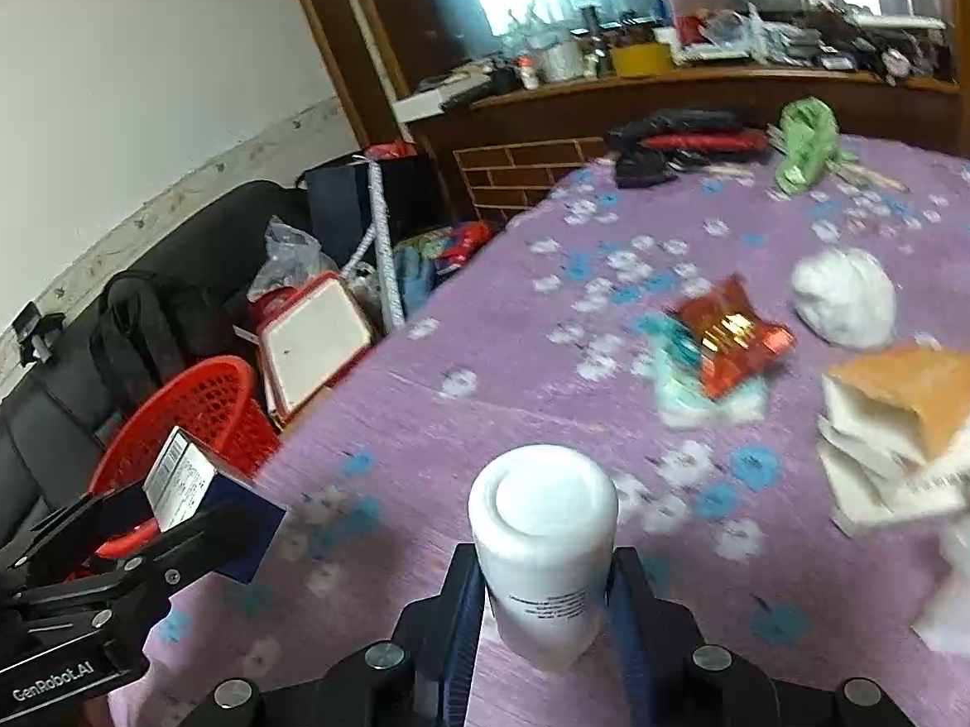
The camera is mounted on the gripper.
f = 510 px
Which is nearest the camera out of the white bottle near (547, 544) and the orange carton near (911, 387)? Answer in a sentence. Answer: Looking at the white bottle near (547, 544) and the orange carton near (911, 387), the camera sits closer to the white bottle.
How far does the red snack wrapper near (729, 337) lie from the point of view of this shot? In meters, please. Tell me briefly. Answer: The depth of the red snack wrapper near (729, 337) is 0.233m.
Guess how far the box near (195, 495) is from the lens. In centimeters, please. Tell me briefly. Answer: The box near (195, 495) is at a depth of 14.4cm.
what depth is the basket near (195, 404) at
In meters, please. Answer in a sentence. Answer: Seen from the camera, the basket near (195, 404) lies at a depth of 0.413m.
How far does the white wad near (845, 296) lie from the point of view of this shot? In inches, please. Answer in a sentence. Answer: In this image, the depth of the white wad near (845, 296) is roughly 9.3in.
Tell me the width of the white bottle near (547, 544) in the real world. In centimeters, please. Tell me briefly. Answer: The white bottle near (547, 544) is approximately 3.1cm in width.
